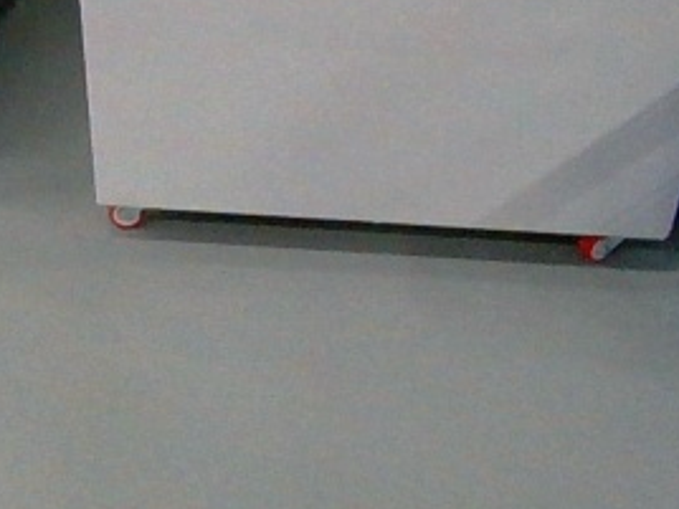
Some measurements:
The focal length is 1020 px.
Give the depth of the surface at (133, 206) relative to the camera. -> 0.87 m
What's the distance from my viewpoint to the surface at (609, 264)? -> 0.93 m
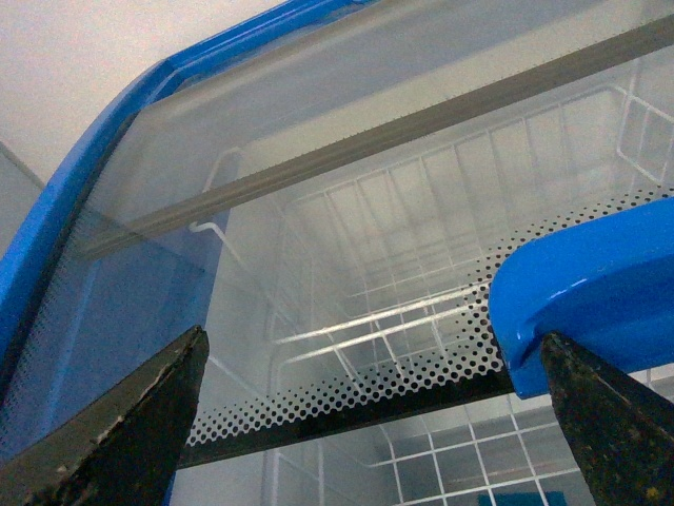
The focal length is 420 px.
Give the depth of the surface at (173, 401) relative to the camera. -> 0.08 m
What's the distance from my viewpoint to the surface at (586, 230)? -> 0.10 m
